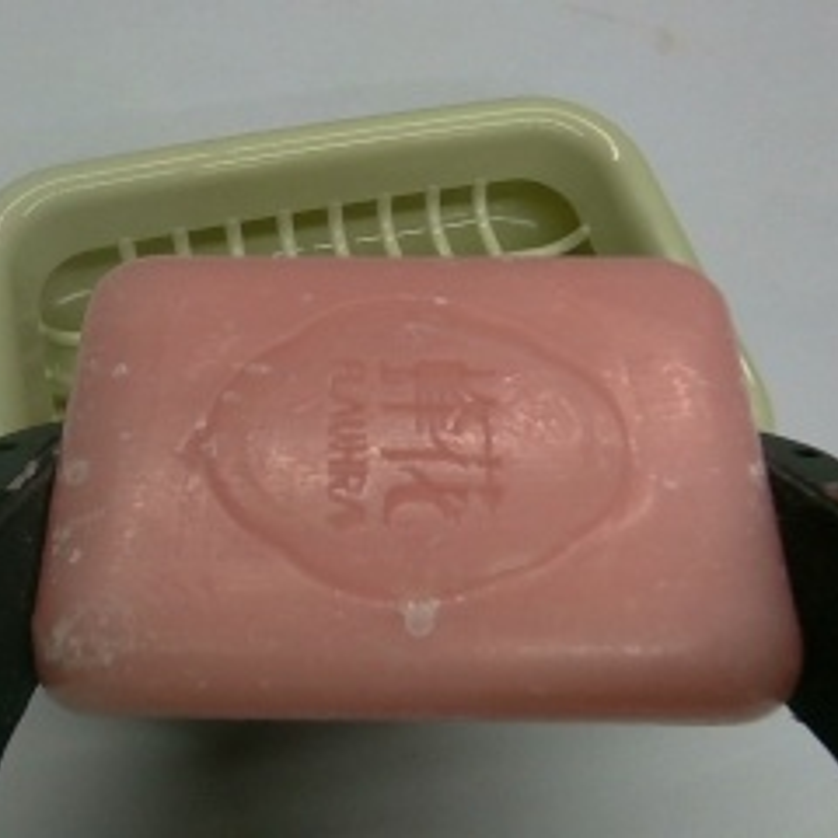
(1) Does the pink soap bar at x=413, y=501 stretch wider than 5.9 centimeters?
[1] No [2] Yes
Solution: 1
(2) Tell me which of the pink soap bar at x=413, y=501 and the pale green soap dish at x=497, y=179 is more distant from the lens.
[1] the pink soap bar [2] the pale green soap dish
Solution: 2
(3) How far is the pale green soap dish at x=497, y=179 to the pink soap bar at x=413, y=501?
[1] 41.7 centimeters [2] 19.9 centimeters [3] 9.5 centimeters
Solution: 3
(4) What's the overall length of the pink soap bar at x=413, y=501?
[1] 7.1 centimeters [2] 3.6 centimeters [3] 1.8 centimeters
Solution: 1
